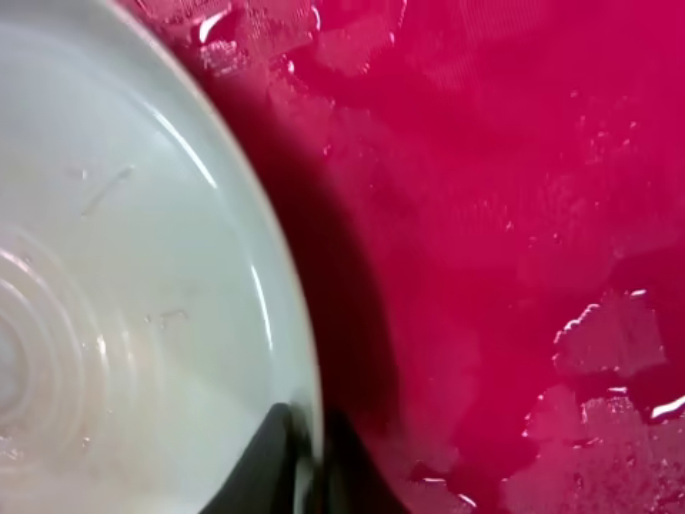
What distance separates pixel (675,183) from the camera?
=> Roughly 85 millimetres
Would pixel (678,166) be more than 200 millimetres from the camera in this shot? Return a boolean.
=> False
I'd like the distance from the camera to pixel (23,123).
=> Roughly 99 millimetres
Tell me the distance from the viewpoint to pixel (391,153).
=> Roughly 91 millimetres
Does pixel (77,410) lie beyond 53 millimetres of the camera? Return a boolean.
=> True
Is pixel (357,27) more than 220 millimetres from where the picture was taken? Return a boolean.
=> False
Has pixel (354,419) got more than 50 millimetres of space between it and the camera? Return a boolean.
=> True
